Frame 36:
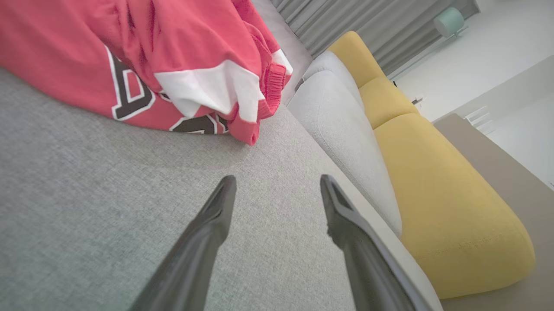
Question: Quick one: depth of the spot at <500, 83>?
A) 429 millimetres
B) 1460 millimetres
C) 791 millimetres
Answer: B) 1460 millimetres

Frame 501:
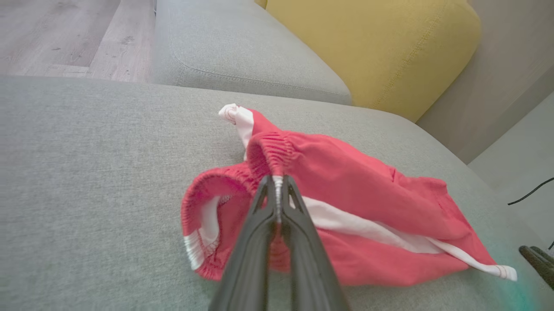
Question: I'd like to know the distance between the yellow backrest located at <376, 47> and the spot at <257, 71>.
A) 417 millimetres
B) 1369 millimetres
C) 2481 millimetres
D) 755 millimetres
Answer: A) 417 millimetres

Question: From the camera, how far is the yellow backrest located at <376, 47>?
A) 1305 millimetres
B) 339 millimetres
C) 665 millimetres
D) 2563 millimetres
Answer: C) 665 millimetres

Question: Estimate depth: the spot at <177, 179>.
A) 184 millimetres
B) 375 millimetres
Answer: A) 184 millimetres

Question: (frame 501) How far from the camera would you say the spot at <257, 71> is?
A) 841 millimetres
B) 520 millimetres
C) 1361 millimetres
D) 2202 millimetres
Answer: B) 520 millimetres

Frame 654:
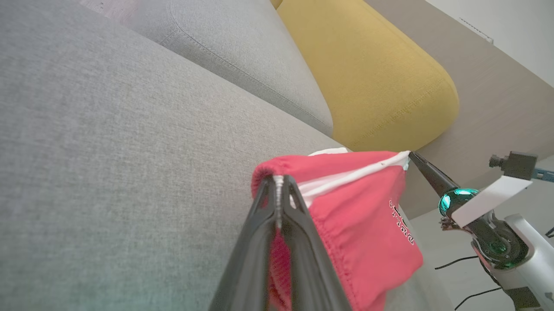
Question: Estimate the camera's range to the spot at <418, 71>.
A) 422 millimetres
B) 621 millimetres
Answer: B) 621 millimetres

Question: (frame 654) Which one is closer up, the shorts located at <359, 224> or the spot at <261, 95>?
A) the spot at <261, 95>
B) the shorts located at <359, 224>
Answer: B) the shorts located at <359, 224>

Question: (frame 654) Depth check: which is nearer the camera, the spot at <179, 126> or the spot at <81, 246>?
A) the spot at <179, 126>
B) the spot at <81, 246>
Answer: B) the spot at <81, 246>

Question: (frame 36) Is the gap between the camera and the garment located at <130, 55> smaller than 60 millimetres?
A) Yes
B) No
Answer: B) No

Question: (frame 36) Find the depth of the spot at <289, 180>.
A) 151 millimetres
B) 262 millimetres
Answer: B) 262 millimetres

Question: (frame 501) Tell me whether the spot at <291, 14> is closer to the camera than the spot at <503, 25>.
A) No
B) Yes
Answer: A) No

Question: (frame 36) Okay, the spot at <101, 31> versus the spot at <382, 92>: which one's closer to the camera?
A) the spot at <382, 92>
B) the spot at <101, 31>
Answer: B) the spot at <101, 31>

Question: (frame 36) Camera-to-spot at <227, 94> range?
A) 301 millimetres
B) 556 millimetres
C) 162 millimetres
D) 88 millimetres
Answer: C) 162 millimetres

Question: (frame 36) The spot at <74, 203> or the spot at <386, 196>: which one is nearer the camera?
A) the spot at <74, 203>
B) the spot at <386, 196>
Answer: A) the spot at <74, 203>

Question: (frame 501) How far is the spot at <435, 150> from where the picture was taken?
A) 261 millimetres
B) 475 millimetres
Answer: B) 475 millimetres

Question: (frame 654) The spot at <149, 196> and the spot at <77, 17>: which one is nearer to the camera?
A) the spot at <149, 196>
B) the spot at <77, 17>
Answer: A) the spot at <149, 196>

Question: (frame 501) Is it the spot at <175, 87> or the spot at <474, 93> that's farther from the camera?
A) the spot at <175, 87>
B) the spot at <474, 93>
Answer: B) the spot at <474, 93>

